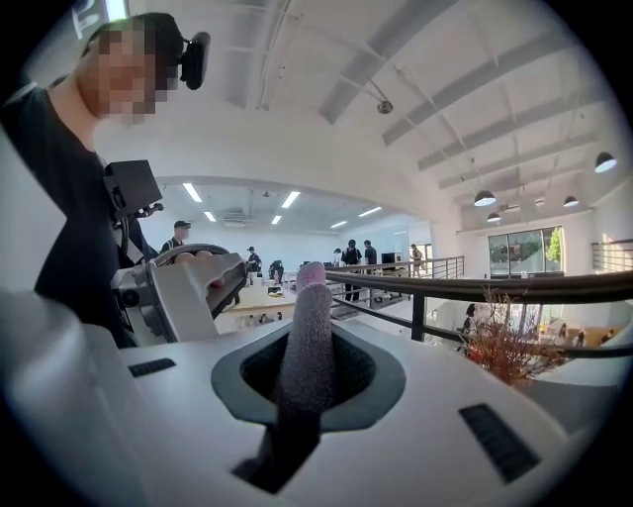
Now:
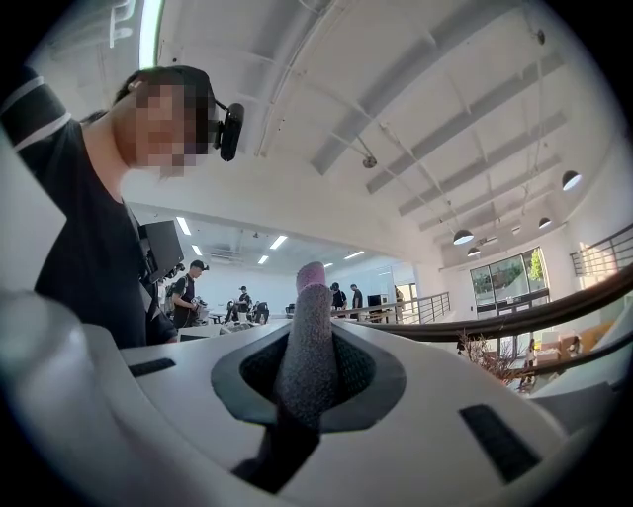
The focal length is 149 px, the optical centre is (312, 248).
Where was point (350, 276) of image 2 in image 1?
[365, 234]
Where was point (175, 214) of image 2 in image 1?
[182, 180]
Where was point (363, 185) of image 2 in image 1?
[379, 135]
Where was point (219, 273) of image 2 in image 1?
[234, 237]
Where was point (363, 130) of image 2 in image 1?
[376, 73]
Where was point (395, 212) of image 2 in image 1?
[414, 166]
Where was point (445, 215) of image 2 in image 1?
[467, 174]
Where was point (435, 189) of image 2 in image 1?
[458, 144]
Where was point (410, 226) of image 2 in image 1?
[430, 182]
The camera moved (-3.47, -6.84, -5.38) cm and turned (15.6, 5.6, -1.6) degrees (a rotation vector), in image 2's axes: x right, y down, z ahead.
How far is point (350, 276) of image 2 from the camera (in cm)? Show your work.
Match in image 1: (365, 234)
Lens distortion: small
With the camera's turn undone = (365, 234) rotated by (-15.6, -5.6, 1.6) degrees = (349, 276)
Disparity in x = 349 - 350 = -1 px, too small to triangulate
Estimated depth: about 603.4 cm
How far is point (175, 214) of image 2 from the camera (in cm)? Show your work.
Match in image 1: (182, 180)
Lens distortion: too large to triangulate
Estimated depth: about 151.2 cm
